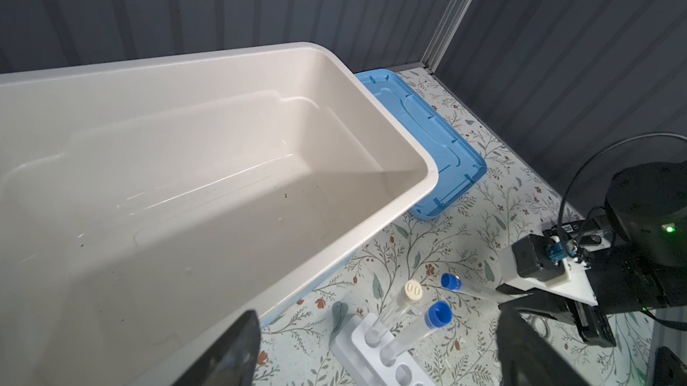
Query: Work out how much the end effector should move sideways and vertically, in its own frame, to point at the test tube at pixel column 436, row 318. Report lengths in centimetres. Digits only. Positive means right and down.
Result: [+4.6, +10.9]
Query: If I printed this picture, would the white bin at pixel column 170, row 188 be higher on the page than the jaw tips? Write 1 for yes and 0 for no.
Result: 1
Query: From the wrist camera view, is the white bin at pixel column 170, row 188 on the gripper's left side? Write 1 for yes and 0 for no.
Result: 1
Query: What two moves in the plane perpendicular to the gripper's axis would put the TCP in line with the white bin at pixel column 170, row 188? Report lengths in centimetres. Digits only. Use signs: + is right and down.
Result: [-24.4, +9.9]
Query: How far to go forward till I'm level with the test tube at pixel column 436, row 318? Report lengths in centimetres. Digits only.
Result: 8.2
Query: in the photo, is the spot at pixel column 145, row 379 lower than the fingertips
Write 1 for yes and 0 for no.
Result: 1
